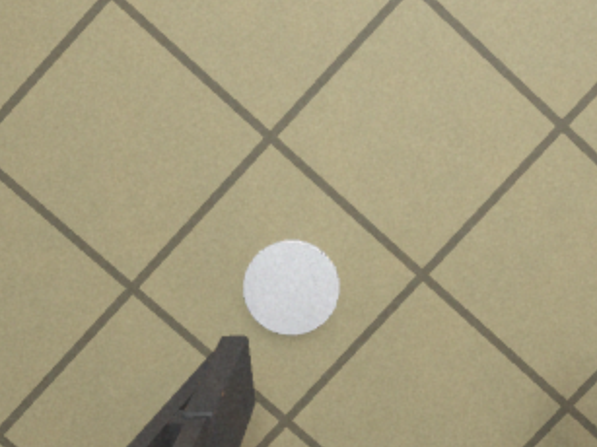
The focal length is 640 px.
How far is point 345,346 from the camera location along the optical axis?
0.504 ft

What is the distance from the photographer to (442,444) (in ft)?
0.508

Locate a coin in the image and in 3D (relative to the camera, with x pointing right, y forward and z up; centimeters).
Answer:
[290,288], at (-0.1, 15.1, -1.5)

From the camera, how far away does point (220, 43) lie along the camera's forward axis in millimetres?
145

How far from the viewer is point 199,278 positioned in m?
0.156

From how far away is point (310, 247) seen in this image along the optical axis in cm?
14.9

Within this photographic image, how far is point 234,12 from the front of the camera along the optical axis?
0.144 m

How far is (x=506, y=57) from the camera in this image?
0.137 metres

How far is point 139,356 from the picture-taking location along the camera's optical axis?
6.33 inches
